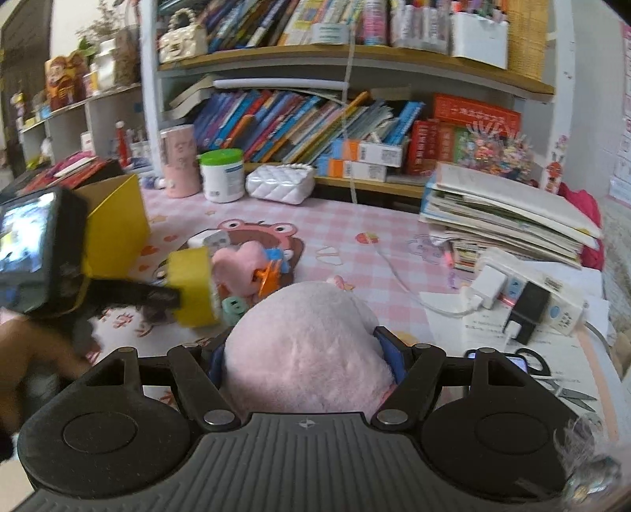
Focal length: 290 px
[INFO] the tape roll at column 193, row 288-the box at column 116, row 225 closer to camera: tape roll
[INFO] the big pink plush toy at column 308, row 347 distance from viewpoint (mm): 93
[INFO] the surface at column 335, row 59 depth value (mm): 551
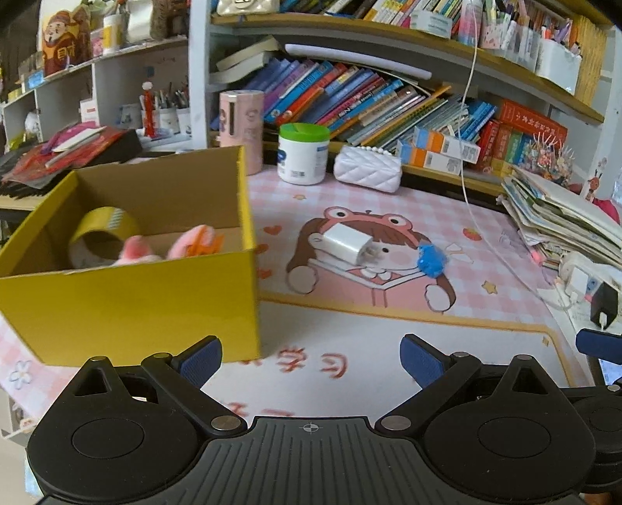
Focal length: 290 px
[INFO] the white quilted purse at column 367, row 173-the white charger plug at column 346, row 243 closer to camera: white charger plug
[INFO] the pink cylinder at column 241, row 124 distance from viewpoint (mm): 464
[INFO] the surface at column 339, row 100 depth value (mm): 558
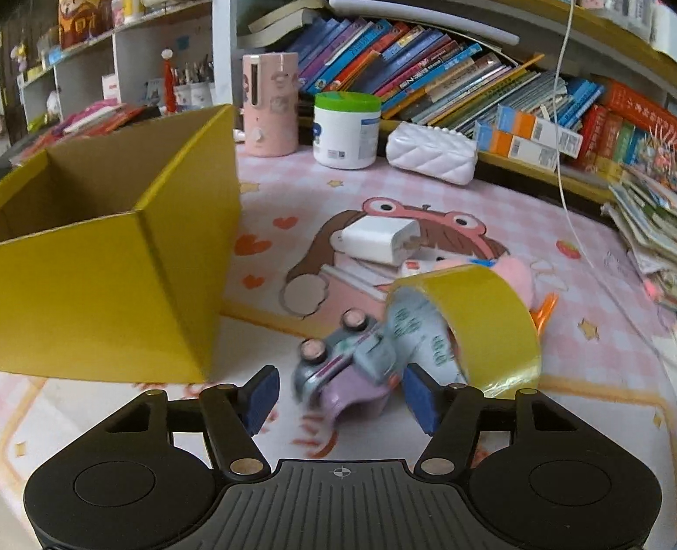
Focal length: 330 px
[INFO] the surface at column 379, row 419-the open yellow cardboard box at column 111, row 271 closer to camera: open yellow cardboard box at column 111, row 271
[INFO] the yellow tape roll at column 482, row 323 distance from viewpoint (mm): 127
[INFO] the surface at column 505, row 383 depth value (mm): 119
